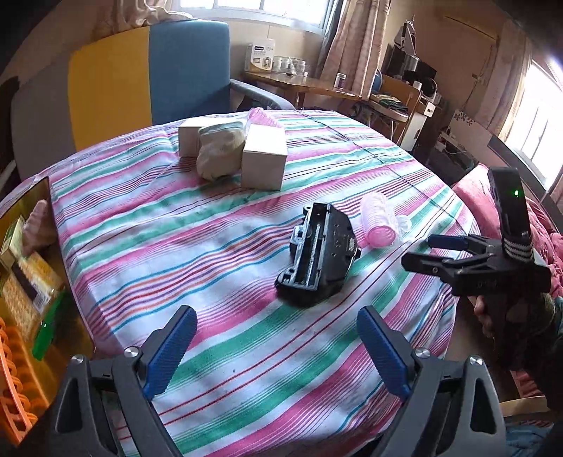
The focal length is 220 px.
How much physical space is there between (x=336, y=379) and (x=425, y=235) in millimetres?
228

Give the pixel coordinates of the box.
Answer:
[21,281]

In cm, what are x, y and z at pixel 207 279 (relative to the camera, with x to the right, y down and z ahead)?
(-5.5, 2.7, 16.4)

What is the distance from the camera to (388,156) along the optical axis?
408 millimetres

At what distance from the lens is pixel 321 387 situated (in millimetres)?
122

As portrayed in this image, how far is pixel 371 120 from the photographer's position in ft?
4.76

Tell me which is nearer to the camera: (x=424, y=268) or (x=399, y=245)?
(x=424, y=268)

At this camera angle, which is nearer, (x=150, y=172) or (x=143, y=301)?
(x=143, y=301)

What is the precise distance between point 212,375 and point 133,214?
7.21 inches

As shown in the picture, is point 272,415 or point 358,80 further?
point 358,80

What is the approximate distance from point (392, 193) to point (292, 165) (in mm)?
165

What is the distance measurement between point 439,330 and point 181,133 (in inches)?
15.60

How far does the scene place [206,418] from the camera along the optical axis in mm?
98

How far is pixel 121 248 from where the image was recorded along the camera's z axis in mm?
168

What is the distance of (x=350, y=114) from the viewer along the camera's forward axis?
1.43m

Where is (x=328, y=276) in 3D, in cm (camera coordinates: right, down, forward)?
(3.8, 2.3, 15.3)

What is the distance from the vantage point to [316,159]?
1.078 feet

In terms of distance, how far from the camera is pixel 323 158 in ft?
1.10
